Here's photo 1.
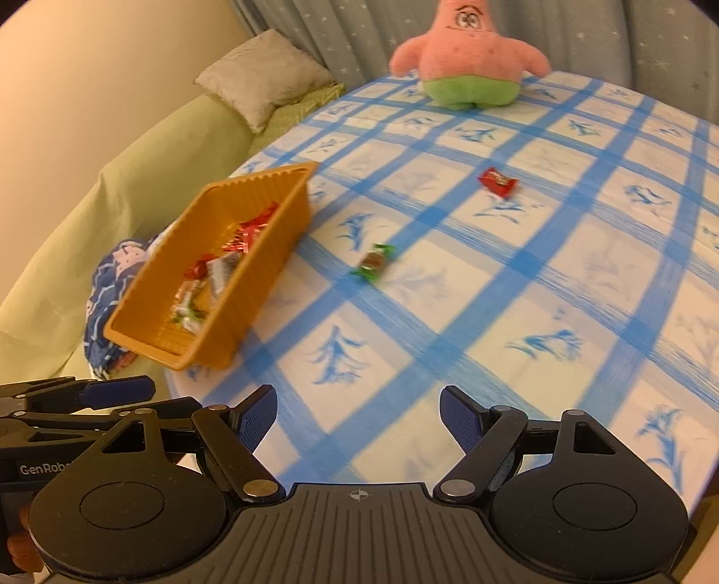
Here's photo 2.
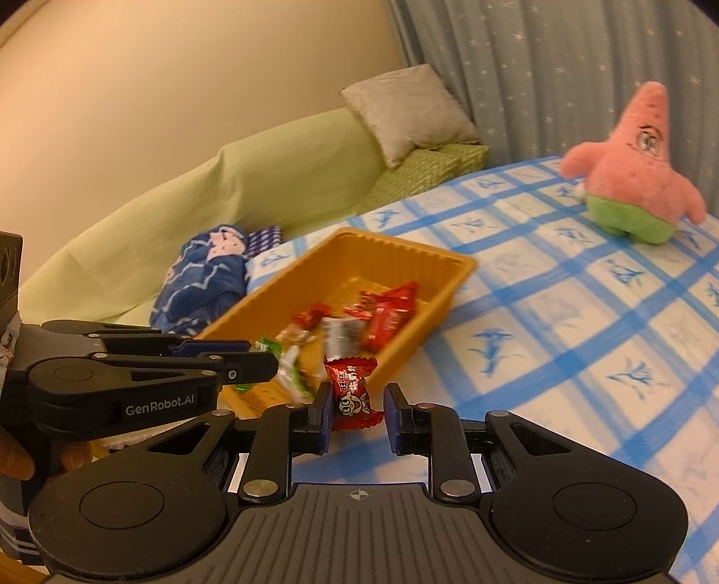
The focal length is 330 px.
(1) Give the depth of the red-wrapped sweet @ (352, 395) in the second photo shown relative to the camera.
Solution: 13.6 cm
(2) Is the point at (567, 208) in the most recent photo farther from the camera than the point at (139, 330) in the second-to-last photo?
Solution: yep
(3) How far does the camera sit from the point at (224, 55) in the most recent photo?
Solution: 110.3 cm
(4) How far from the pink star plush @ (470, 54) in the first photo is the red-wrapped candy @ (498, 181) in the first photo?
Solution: 22.8 cm
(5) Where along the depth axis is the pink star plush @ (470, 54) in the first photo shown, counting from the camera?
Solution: 34.8 cm
